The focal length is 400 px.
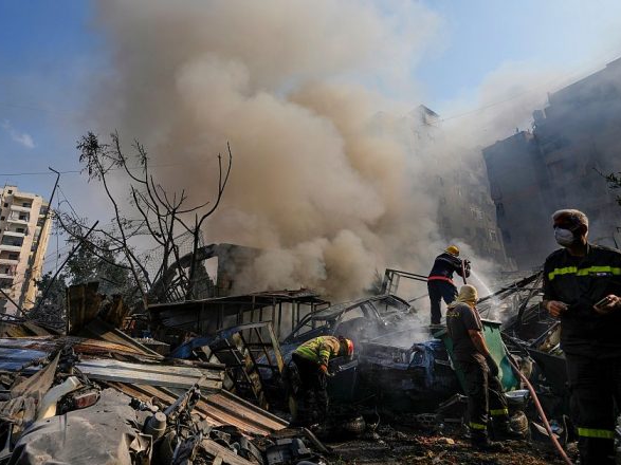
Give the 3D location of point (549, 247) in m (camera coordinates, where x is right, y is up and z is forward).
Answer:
(16.47, -1.06, 27.94)

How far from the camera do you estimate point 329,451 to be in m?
3.59

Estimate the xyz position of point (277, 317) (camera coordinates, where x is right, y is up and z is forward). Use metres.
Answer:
(-0.95, -2.45, 11.35)

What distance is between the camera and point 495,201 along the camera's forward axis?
32.0m

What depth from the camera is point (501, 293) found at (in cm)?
810

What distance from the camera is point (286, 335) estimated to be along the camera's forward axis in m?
11.1

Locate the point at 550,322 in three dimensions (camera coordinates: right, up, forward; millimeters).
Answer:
(4088, -1544, 6906)

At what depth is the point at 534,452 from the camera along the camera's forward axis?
3.47 m

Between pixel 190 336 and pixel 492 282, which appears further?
pixel 492 282

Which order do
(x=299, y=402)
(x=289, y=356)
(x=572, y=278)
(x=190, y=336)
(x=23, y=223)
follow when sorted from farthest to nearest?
(x=23, y=223)
(x=190, y=336)
(x=289, y=356)
(x=299, y=402)
(x=572, y=278)

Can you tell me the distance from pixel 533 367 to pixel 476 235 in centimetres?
3289

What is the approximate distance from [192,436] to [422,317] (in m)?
6.36

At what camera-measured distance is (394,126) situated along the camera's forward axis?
2008 cm

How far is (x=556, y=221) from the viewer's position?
8.97ft

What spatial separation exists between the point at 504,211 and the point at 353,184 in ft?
66.6

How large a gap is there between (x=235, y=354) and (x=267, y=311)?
508cm

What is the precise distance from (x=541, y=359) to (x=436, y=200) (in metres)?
23.8

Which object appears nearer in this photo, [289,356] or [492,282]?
[289,356]

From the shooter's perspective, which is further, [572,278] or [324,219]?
[324,219]

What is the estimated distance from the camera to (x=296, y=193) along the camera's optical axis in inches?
588

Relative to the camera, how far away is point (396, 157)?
18141 mm

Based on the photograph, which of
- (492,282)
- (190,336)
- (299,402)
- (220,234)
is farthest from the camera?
(492,282)

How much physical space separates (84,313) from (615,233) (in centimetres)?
2247
